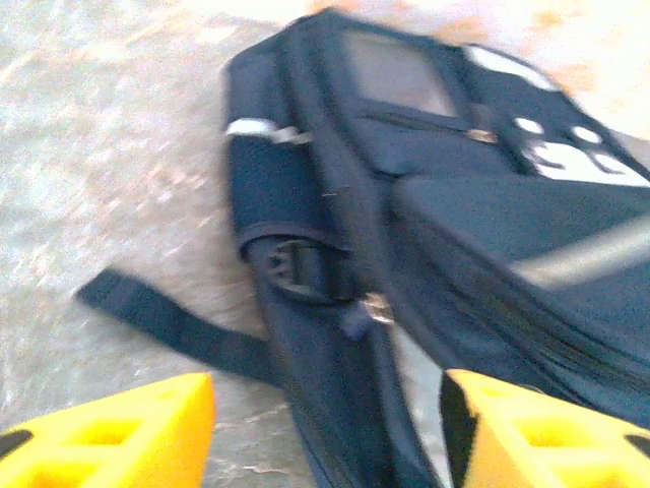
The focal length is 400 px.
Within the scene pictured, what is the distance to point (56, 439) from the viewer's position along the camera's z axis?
6.6 cm

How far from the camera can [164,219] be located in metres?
0.269

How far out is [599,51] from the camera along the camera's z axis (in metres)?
0.414

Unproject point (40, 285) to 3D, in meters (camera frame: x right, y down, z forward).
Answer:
(-0.162, 0.023, 0.229)

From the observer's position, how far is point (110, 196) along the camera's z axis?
26.6cm

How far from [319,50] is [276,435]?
10.48 inches

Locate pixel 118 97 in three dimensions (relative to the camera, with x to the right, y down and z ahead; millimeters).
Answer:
(-156, -114, 307)

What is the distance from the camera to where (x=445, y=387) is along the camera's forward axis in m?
0.090

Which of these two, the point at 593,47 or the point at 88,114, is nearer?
the point at 88,114

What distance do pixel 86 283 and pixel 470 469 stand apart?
9.16 inches

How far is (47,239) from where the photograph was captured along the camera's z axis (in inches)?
9.52

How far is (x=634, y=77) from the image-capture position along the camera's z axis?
0.436 meters

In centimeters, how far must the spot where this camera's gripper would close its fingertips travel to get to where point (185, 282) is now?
18.2

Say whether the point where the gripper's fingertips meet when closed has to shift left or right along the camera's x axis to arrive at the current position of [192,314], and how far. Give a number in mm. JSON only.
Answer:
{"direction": "left", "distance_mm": 79}

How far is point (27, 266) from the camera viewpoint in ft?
0.759

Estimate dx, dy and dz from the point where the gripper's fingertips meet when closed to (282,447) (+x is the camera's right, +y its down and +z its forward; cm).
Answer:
(-2.2, 7.9, 13.0)

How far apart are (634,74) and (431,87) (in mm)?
291

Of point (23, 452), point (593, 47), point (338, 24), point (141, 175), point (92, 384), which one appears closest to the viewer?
point (23, 452)

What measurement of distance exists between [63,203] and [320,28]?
22.7cm

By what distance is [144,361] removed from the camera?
0.225m

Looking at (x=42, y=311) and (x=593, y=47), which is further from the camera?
(x=593, y=47)

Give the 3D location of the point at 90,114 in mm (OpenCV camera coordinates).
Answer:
(-169, -96, 293)

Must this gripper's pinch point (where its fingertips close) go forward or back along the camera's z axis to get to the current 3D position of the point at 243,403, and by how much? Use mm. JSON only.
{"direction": "forward", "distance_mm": 136}

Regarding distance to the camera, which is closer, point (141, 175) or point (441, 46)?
point (141, 175)

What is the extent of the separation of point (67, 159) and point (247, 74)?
0.147 metres

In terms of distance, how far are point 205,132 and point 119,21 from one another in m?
0.140

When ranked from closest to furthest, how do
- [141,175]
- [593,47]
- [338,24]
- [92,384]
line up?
[92,384] → [141,175] → [338,24] → [593,47]
